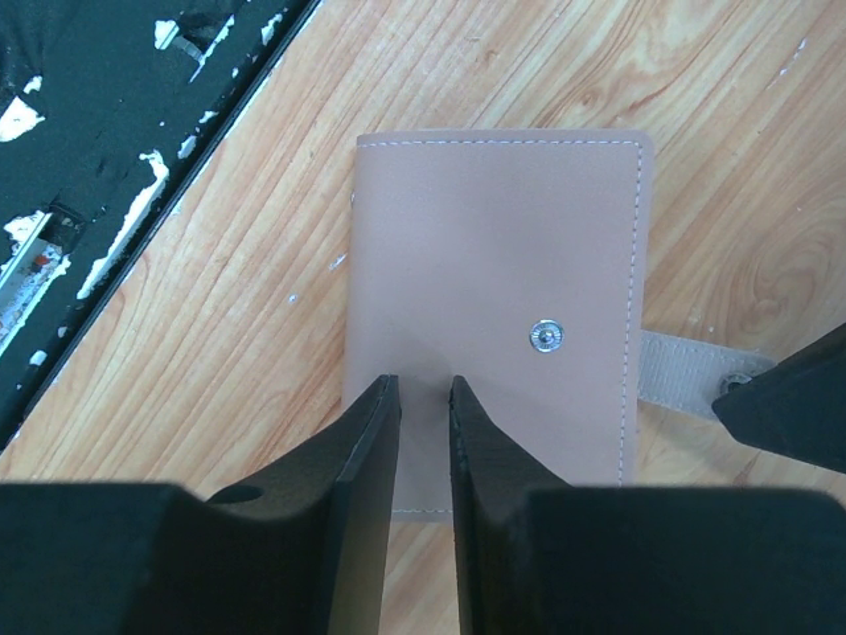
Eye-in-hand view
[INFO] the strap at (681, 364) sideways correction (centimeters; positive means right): 7.6
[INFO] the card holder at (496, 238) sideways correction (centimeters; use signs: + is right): 2.0
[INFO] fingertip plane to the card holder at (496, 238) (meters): 0.031
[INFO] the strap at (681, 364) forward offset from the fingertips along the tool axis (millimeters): 15
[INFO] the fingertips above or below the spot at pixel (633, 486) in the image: above
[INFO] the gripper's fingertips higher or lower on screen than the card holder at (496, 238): lower
